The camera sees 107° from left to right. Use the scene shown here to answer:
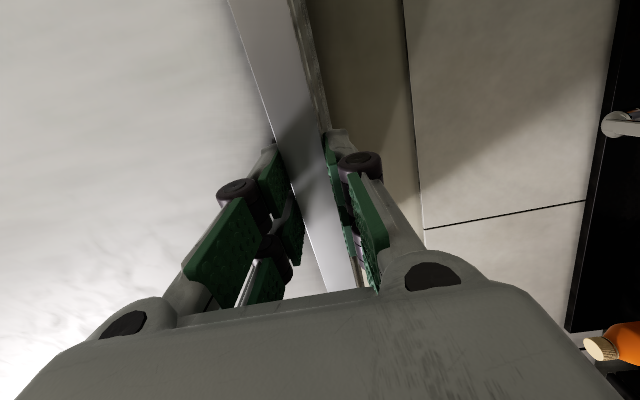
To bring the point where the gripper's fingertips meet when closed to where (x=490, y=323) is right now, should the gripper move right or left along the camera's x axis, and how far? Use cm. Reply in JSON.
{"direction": "right", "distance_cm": 2.4}

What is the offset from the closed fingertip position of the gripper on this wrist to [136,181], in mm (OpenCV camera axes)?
(-110, -7, 18)

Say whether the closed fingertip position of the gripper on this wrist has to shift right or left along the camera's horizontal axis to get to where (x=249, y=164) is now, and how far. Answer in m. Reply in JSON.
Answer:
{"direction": "left", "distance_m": 0.038}

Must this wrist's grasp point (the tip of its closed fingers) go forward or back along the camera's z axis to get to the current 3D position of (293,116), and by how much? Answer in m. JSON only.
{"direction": "back", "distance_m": 0.019}

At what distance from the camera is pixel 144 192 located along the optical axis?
0.495 ft

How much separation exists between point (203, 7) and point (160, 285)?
196mm

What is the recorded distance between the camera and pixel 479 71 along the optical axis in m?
0.437

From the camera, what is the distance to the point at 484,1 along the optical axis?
399 millimetres

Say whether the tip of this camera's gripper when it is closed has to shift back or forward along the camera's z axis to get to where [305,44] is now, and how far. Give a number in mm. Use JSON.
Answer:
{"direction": "forward", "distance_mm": 46}

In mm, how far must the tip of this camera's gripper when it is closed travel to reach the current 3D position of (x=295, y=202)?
13

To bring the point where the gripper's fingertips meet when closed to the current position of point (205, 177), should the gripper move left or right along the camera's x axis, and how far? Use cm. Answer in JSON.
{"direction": "left", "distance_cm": 6.6}

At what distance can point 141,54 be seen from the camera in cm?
11.3

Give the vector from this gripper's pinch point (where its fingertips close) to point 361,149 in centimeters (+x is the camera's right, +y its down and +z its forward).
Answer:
(9.1, -10.3, 37.8)

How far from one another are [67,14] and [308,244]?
16.8cm

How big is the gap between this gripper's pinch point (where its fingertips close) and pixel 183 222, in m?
0.098

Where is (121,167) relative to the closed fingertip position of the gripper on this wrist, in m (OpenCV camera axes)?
(-0.115, -0.015, 0.013)

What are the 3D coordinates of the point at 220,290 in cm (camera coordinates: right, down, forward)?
(-2.6, 2.4, 6.4)

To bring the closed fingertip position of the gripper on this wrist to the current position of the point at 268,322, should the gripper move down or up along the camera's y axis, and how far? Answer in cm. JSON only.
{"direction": "down", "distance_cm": 2.3}

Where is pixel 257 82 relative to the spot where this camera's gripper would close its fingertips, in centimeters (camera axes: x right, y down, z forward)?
(-2.3, -4.6, -2.7)

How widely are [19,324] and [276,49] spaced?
343 millimetres
